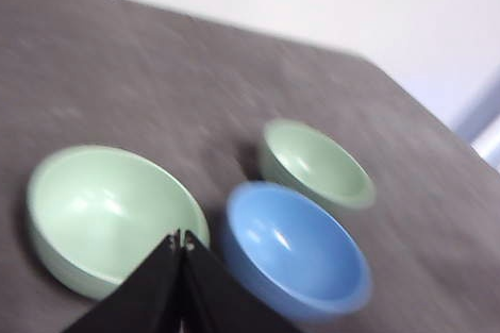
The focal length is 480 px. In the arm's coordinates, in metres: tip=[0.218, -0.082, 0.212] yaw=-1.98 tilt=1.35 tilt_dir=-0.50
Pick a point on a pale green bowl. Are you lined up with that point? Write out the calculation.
Pale green bowl: pixel (110, 215)
Spot straight below the gripper: below the picture
Error right in the picture ≈ 0.015 m
Error up in the picture ≈ 0.221 m
Picture right, in the arm's axes = (cos(yaw), sin(yaw)) = (cos(-1.98), sin(-1.98)) = (-0.398, -0.917)
Picture up, in the arm's axes = (-sin(yaw), cos(yaw)) = (0.917, -0.398)
Move = error right * picture right + error up * picture up = 0.015 * (-0.398, -0.917) + 0.221 * (0.917, -0.398) = (0.197, -0.102) m
Target = tip + move = (0.218, -0.082) + (0.197, -0.102) = (0.415, -0.184) m
Length of the move = sqrt(0.197^2 + (-0.102)^2) = 0.222 m
Lined up (within 0.02 m)? 0.222 >= 0.02, so no
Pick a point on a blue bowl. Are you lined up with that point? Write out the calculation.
Blue bowl: pixel (297, 250)
Spot straight below the gripper: below the picture
Error right in the picture ≈ 0.208 m
Error up in the picture ≈ 0.249 m
Picture right, in the arm's axes = (cos(yaw), sin(yaw)) = (cos(-1.98), sin(-1.98)) = (-0.398, -0.917)
Picture up, in the arm's axes = (-sin(yaw), cos(yaw)) = (0.917, -0.398)
Move = error right * picture right + error up * picture up = 0.208 * (-0.398, -0.917) + 0.249 * (0.917, -0.398) = (0.146, -0.290) m
Target = tip + move = (0.218, -0.082) + (0.146, -0.290) = (0.364, -0.372) m
Length of the move = sqrt(0.146^2 + (-0.290)^2) = 0.325 m
Lined up (within 0.02 m)? 0.325 >= 0.02, so no
